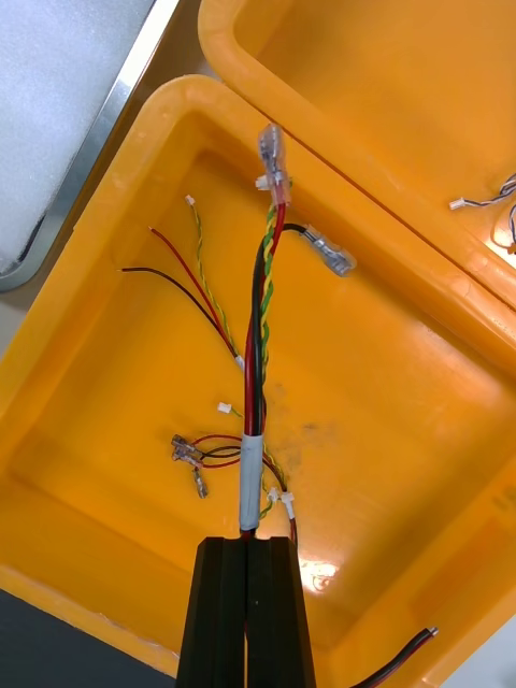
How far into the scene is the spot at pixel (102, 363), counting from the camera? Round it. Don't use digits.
twenty-eight centimetres

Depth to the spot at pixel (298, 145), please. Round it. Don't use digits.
nineteen centimetres

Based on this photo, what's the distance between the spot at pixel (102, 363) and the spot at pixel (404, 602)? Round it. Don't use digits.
twenty-nine centimetres

